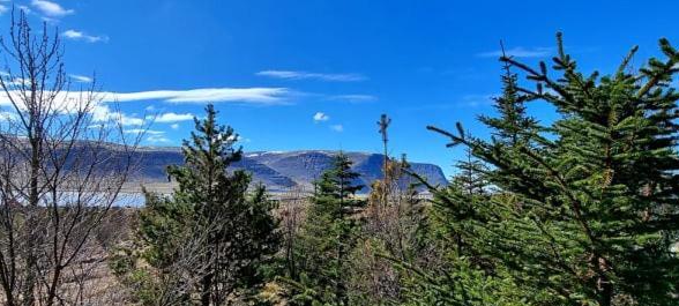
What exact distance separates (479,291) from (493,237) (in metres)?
0.44

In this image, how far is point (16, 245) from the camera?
6.24 metres

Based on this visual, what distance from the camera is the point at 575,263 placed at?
3299mm

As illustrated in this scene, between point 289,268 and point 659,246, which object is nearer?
point 659,246

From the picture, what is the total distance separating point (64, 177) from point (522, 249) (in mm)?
6664

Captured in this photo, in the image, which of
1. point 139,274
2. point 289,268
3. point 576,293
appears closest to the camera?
point 576,293

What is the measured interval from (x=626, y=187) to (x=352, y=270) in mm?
15733

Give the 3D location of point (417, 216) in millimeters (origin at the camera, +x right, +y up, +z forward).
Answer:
(3644, -3008, 21117)

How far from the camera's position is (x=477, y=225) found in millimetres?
3510

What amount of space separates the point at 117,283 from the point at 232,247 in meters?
5.20

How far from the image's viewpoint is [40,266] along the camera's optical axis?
21.4ft

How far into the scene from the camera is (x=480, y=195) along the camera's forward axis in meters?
4.19

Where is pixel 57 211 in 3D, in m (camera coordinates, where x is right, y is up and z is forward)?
(-4.33, -0.90, 6.52)

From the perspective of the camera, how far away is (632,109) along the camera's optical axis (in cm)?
322

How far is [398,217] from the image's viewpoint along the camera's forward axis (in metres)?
17.4

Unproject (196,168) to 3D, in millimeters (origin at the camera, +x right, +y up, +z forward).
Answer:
(-4903, -514, 14848)

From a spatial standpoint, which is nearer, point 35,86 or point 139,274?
point 35,86

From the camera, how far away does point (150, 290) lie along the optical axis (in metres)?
11.7

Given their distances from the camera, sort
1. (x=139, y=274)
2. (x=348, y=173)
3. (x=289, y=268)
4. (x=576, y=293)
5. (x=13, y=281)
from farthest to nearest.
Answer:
(x=348, y=173)
(x=289, y=268)
(x=139, y=274)
(x=13, y=281)
(x=576, y=293)

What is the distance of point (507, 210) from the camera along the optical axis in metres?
3.36

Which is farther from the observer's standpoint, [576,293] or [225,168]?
[225,168]

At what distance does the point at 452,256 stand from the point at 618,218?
1.61 m

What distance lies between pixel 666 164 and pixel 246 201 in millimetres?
13430
